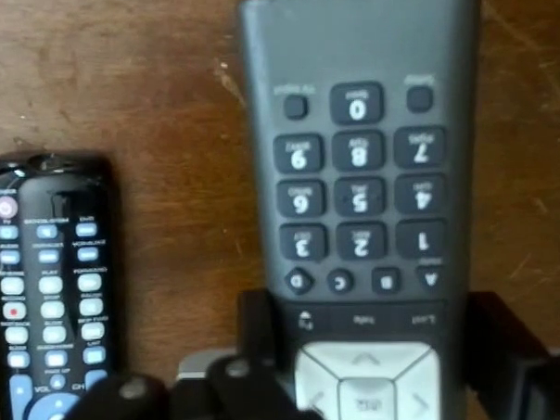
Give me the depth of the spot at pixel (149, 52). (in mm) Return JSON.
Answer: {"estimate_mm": 280}
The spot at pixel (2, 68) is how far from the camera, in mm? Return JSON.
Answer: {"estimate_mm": 270}
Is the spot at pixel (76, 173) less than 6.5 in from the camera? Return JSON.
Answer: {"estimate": false}
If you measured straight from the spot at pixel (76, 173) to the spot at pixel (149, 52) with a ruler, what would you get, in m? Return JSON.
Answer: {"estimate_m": 0.060}
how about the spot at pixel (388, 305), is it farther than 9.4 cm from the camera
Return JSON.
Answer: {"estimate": true}
